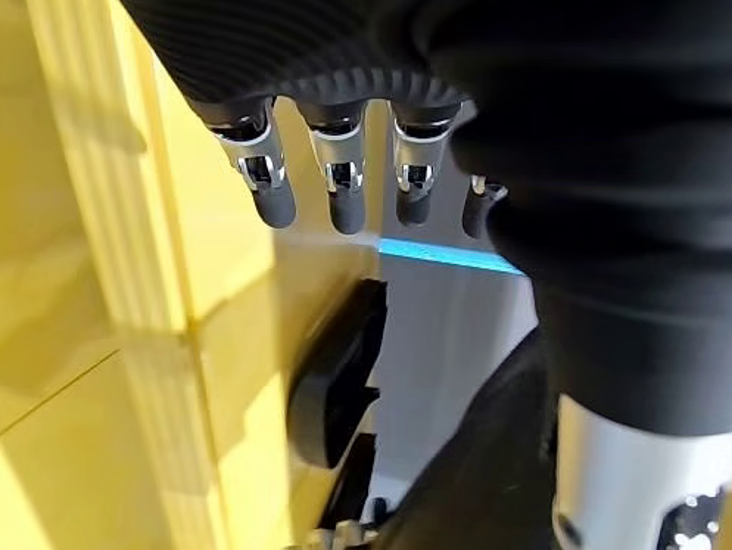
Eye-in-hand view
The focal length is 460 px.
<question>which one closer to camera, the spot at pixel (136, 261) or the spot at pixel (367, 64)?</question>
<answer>spot at pixel (367, 64)</answer>
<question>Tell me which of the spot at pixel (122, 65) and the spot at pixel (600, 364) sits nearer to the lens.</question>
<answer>spot at pixel (600, 364)</answer>
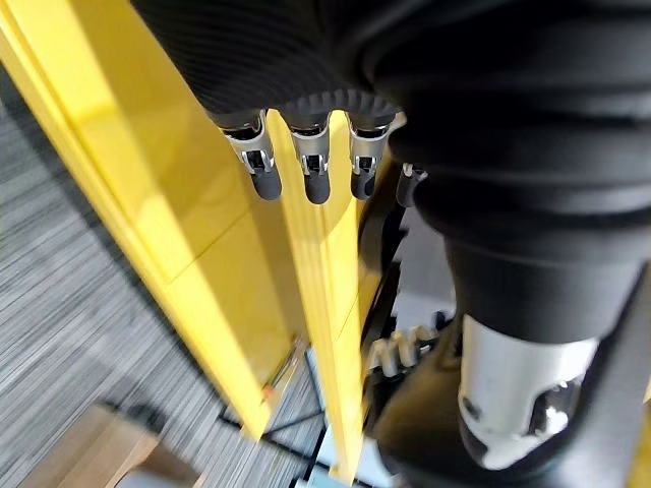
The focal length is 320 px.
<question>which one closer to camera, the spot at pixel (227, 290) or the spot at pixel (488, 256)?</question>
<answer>spot at pixel (488, 256)</answer>
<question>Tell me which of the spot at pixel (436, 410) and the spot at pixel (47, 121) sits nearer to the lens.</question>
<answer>spot at pixel (436, 410)</answer>
